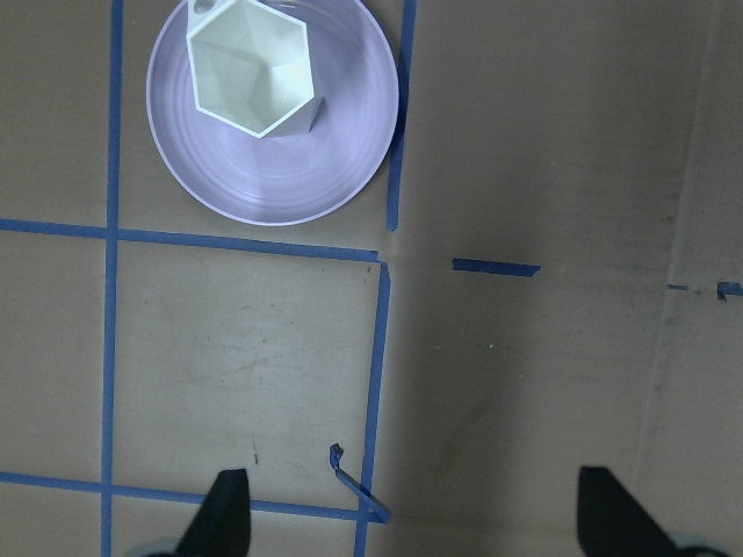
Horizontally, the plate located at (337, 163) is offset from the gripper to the left.
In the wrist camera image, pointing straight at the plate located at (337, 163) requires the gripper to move up.
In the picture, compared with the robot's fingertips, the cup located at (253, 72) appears higher.
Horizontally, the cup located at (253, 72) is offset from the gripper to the left.
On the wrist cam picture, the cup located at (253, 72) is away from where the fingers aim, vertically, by 19 centimeters up.
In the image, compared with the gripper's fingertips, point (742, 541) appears lower.
